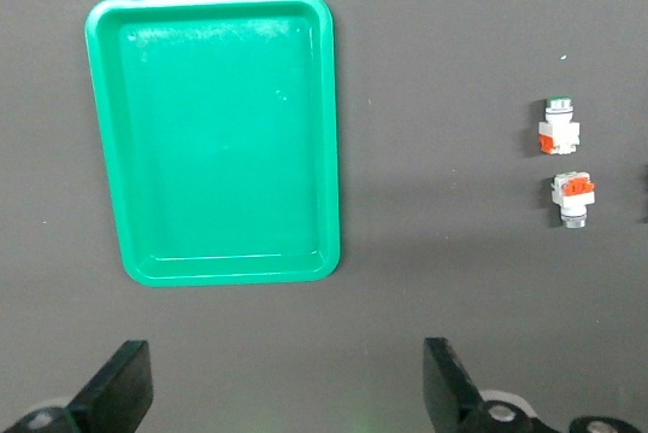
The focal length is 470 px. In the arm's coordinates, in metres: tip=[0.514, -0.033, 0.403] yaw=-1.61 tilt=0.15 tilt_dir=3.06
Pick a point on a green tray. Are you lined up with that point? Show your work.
Green tray: pixel (213, 85)
Going straight down, the gripper lands at: (311, 165)
Error right in the image ≈ -0.109 m
Error up in the image ≈ 0.095 m
Image right, in the arm's axes = (cos(yaw), sin(yaw)) = (cos(-1.61), sin(-1.61)) = (-0.039, -0.999)
Image up, in the arm's axes = (-sin(yaw), cos(yaw)) = (0.999, -0.039)
Move = error right × image right + error up × image up = -0.109 × (-0.039, -0.999) + 0.095 × (0.999, -0.039) = (0.099, 0.105) m
Goal = tip + move = (0.514, -0.033) + (0.099, 0.105) = (0.613, 0.072) m
Length of the move = √(0.099² + 0.105²) = 0.144 m
Lined up (within 0.02 m)? 0.144 ≥ 0.02, so no
